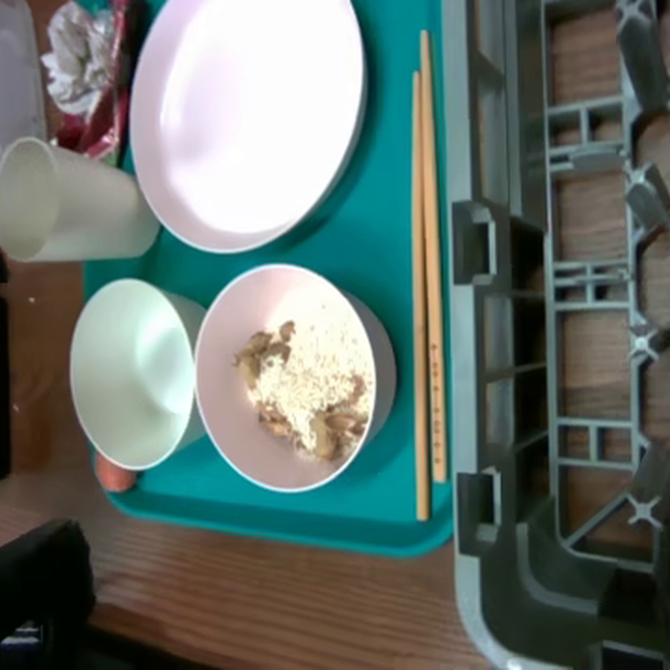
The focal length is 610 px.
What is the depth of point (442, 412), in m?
0.318
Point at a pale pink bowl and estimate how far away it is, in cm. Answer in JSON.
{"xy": [261, 458], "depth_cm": 34.4}
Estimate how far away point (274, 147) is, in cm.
37.4
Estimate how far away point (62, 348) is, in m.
0.496
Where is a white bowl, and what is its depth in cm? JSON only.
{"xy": [138, 326], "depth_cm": 41.5}
